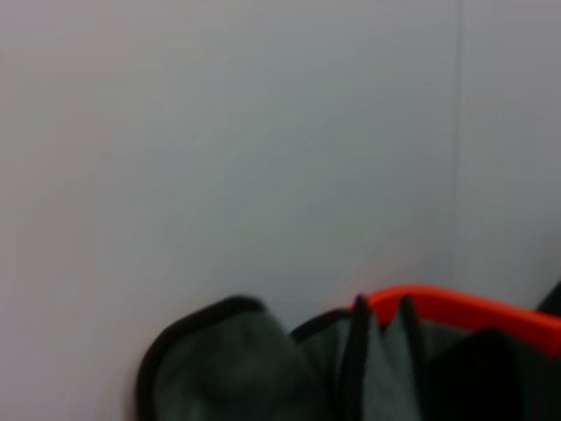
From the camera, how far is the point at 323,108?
319mm

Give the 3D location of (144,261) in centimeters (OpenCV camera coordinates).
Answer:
(-6.0, 2.3, 24.6)

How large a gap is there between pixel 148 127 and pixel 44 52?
0.171 ft

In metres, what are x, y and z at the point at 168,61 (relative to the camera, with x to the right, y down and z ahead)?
(-0.049, -0.070, 0.248)

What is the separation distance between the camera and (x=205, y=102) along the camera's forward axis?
0.857ft

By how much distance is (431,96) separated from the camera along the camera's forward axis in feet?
1.309

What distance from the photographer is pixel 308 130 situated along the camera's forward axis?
31.2 cm

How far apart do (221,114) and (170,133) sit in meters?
0.031

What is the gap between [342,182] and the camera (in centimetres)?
34.0

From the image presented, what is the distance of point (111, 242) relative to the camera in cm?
23.5

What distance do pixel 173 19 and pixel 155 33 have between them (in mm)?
12

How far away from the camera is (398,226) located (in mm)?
394

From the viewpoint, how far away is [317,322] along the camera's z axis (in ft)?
1.120

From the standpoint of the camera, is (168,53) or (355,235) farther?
(355,235)

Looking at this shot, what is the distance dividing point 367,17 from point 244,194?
15.0 centimetres

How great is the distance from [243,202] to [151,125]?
6.5 centimetres

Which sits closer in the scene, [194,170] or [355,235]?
[194,170]

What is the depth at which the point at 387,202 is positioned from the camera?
0.378m

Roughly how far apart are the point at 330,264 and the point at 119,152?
0.527 ft

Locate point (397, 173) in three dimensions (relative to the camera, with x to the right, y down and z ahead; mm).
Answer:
(88, -28, 381)
